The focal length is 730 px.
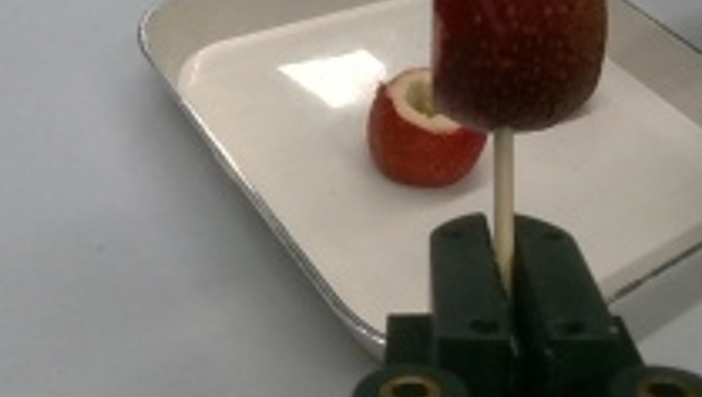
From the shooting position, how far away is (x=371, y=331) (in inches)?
5.47

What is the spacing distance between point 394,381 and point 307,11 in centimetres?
19.1

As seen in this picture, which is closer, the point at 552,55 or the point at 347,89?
the point at 552,55

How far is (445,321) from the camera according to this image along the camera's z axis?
0.078 meters

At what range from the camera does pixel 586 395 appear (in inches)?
2.82

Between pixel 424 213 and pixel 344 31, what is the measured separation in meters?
0.084

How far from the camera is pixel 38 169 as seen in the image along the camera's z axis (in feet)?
0.627

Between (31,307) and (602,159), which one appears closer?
(31,307)

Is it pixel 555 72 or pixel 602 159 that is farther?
pixel 602 159

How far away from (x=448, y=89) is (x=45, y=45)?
0.175 meters

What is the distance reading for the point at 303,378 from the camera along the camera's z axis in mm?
152

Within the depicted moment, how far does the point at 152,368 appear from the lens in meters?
0.152

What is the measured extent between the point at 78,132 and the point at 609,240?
0.468 feet

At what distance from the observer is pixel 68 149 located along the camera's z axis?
0.197 metres

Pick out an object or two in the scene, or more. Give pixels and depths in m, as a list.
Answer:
- thin wooden skewer (505, 193): 0.090 m

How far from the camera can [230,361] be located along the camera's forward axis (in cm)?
15.4

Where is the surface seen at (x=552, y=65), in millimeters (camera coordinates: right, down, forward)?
(24, -16, 85)

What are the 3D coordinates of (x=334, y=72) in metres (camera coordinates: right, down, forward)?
(-0.004, -0.038, 0.226)
